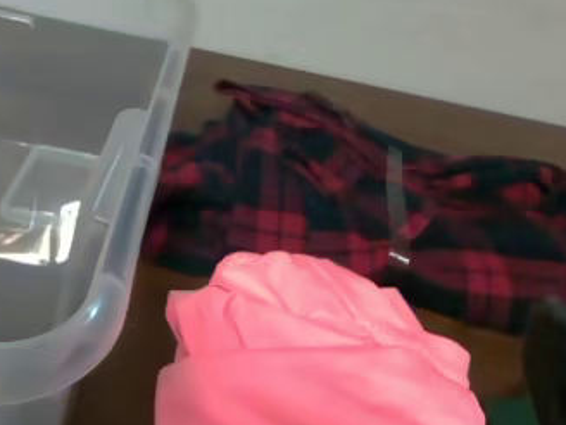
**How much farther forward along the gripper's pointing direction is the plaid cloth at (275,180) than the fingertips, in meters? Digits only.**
0.246

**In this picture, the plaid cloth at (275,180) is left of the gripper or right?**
right

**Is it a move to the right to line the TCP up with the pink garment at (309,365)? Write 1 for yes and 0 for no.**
1

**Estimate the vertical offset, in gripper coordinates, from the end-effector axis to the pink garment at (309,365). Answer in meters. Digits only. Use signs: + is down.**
0.126

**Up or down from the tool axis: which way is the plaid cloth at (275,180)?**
down

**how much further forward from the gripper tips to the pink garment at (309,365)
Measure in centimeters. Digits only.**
11.1

